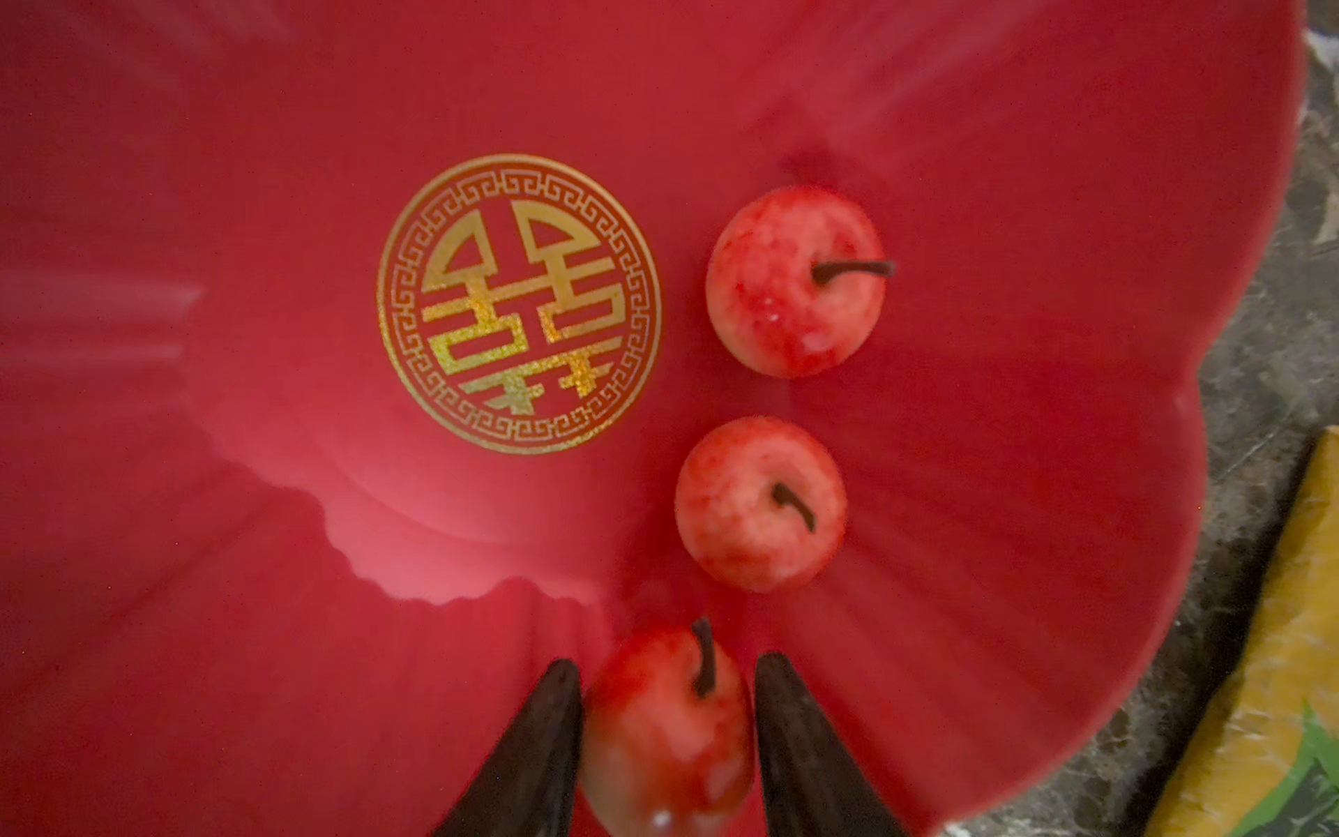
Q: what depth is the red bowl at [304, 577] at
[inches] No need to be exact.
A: 4
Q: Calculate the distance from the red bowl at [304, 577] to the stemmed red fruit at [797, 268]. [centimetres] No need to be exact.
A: 12
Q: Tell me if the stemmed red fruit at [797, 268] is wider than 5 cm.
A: no
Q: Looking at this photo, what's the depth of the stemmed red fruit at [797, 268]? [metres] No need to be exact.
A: 0.08
